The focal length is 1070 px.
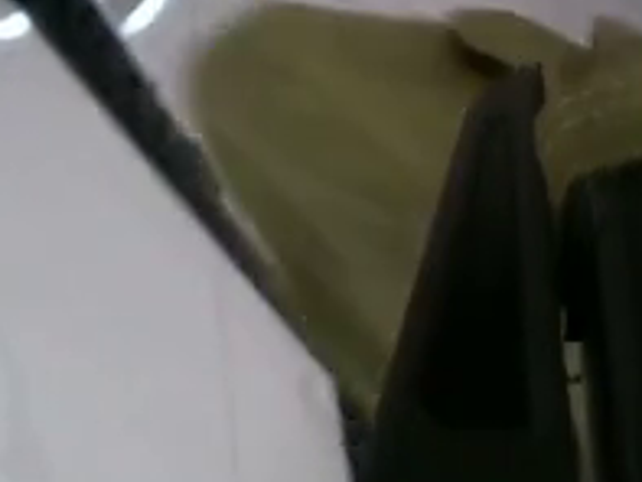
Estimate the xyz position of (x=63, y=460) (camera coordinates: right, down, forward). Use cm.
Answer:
(-29.1, 25.1, 130.8)

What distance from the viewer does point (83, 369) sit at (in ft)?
4.441

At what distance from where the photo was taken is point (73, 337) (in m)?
1.375

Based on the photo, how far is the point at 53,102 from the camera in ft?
5.060

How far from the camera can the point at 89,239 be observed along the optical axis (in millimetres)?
1430

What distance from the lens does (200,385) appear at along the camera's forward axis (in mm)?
1302

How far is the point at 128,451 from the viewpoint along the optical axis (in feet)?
4.237

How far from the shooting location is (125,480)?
127.7 cm

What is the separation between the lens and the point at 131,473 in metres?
1.278

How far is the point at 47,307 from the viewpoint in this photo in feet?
4.603
